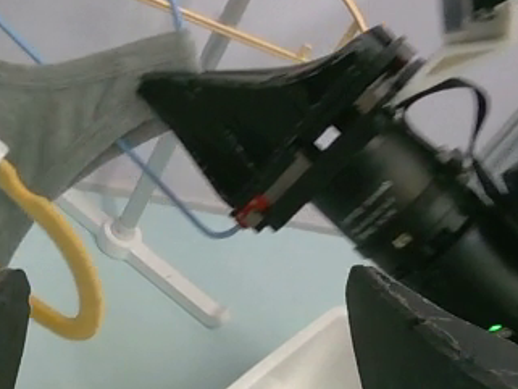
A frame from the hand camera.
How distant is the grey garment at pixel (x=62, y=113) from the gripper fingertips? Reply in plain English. I'd put it at 0.217 m.
